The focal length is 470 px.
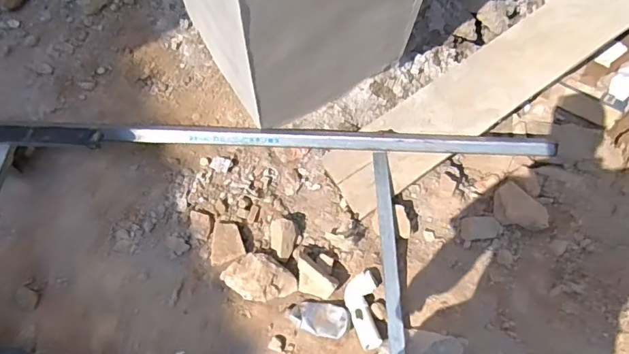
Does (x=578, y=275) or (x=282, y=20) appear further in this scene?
(x=578, y=275)

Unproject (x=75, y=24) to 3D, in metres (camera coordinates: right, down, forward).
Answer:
(-0.801, -0.511, 1.590)

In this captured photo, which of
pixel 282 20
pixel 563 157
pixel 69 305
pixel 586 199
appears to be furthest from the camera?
pixel 563 157

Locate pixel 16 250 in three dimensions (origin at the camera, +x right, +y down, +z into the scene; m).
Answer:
(-0.823, 0.204, 1.308)

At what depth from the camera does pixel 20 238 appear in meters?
1.317

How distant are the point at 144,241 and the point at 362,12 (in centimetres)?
85.9

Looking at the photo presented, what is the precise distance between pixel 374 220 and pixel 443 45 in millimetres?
800

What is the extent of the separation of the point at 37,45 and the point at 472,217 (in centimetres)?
150.7

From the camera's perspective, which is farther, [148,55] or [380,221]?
[148,55]

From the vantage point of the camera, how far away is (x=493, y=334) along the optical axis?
1209 millimetres

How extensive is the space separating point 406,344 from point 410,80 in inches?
33.87

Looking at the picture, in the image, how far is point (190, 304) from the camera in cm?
128.2

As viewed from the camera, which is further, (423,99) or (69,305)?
(423,99)

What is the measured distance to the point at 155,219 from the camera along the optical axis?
136.3 cm

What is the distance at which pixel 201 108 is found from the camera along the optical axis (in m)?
1.519

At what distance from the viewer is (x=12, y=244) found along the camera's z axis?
1317 millimetres

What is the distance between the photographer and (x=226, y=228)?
1.296m

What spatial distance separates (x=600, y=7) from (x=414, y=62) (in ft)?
1.968

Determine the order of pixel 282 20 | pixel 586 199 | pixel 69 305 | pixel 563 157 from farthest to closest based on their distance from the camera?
pixel 563 157
pixel 586 199
pixel 69 305
pixel 282 20

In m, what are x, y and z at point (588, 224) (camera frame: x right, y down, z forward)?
(0.783, 0.137, 1.352)

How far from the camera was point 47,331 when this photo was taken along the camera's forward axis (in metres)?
1.244

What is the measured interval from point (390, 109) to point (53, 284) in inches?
43.71

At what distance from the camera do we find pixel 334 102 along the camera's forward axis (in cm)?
151.7
